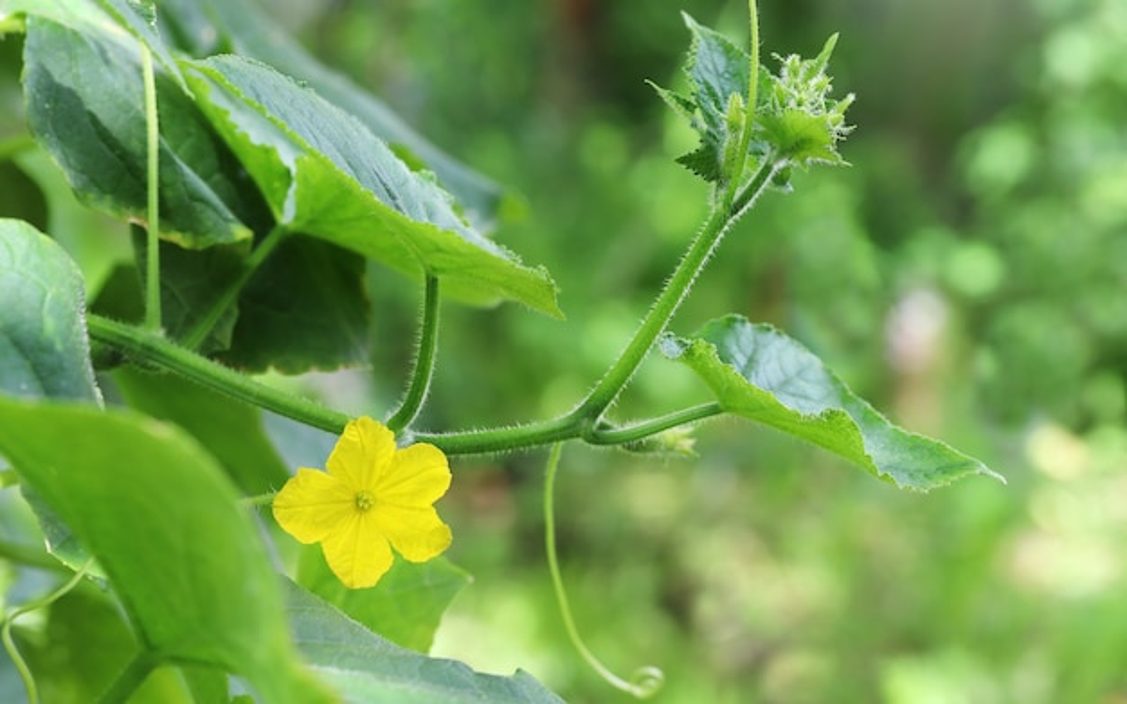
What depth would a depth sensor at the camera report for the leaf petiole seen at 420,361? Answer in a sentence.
I'd say 462 millimeters.
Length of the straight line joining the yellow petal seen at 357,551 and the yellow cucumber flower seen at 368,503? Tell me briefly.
About 13 millimeters.
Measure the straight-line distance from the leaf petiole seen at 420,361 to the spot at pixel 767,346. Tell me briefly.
Looks like 94 millimeters.
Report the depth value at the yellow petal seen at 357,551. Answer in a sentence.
I'd estimate 445 millimeters.
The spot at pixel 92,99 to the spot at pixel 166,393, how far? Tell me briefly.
Around 126 millimeters, point to point.
